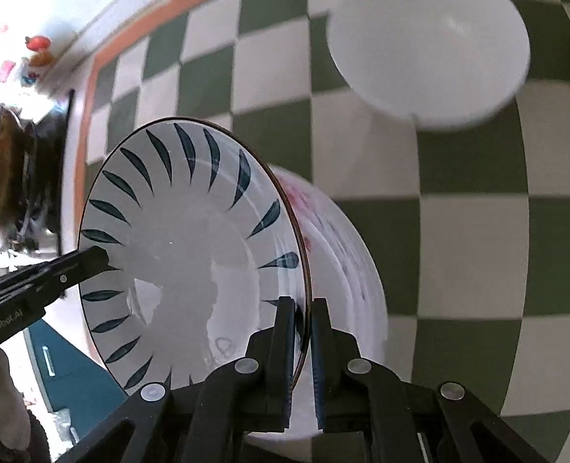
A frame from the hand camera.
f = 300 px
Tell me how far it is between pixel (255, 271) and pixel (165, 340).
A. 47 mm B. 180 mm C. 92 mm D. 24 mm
C.
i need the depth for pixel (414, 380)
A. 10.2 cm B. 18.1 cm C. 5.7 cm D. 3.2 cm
B.
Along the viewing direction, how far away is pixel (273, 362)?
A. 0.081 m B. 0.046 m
A.
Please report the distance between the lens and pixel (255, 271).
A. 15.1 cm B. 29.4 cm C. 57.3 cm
A.
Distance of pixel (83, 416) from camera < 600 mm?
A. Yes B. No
B.
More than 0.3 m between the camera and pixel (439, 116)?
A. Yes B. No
B.
